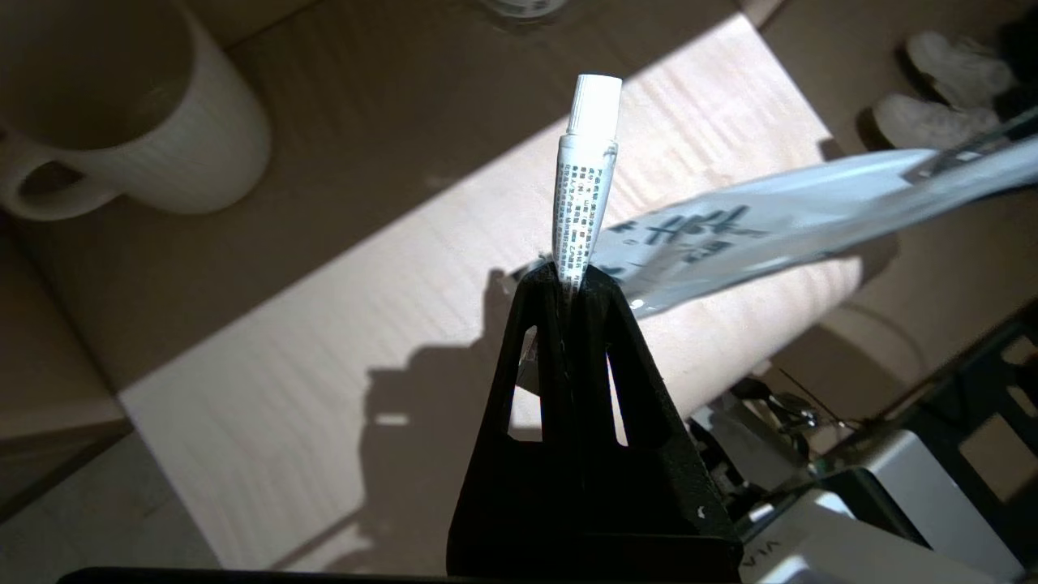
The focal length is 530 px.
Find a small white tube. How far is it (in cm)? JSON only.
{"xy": [586, 169], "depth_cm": 10.9}
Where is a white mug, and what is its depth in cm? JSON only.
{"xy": [122, 105], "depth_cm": 27.4}
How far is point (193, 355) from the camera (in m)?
0.30
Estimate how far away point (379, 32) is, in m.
0.34
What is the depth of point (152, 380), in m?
0.30
